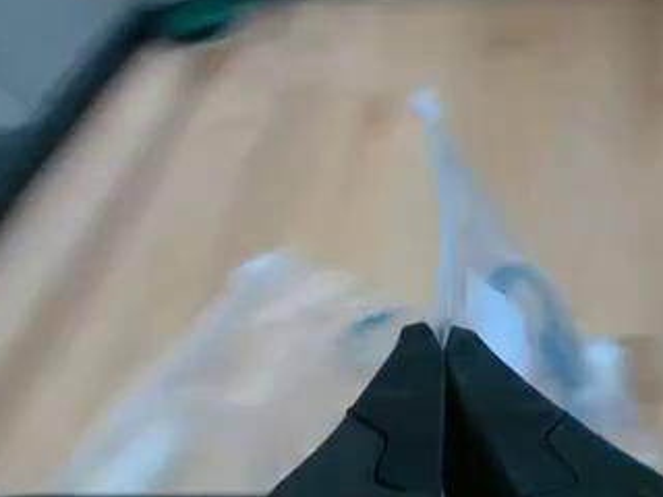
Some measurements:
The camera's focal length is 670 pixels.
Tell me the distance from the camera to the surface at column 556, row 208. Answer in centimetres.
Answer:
34.3
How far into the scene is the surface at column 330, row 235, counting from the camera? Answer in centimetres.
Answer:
36.1
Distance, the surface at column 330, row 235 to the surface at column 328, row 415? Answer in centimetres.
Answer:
10.8
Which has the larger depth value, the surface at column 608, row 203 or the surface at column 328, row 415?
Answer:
surface at column 608, row 203
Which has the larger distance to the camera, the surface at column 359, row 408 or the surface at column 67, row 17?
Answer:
surface at column 67, row 17
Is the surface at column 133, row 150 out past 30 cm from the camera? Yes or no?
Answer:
Yes.
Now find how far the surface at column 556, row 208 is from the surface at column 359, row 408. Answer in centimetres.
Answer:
29.3
